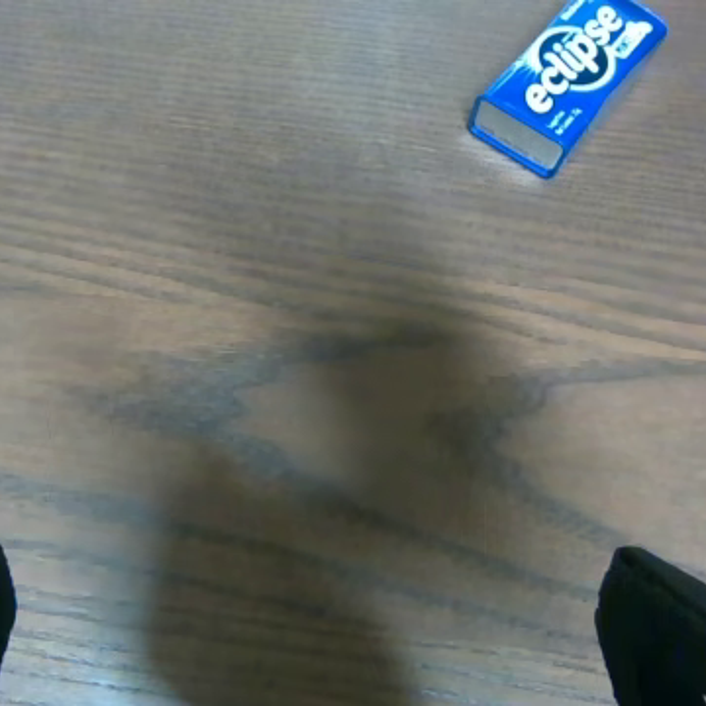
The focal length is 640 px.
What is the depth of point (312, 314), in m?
0.22
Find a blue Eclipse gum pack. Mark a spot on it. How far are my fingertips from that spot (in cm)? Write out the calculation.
Where the fingertips would meet: pixel (295, 580), depth ~ 9.5 cm
Blue Eclipse gum pack: pixel (534, 114), depth ~ 22.6 cm
Forward = object depth - fingertip depth = 22.6 - 9.5 = 13.1 cm
Right of the fingertips ~ 8.4 cm
Down from the fingertips ~ -12.0 cm
Straight-line distance = sqrt(forward**2 + right**2 + down**2) = sqrt(13.1**2 + 8.4**2 + (-12.0)**2) = 19.7 cm
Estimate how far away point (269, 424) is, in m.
0.21
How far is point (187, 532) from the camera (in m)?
0.19
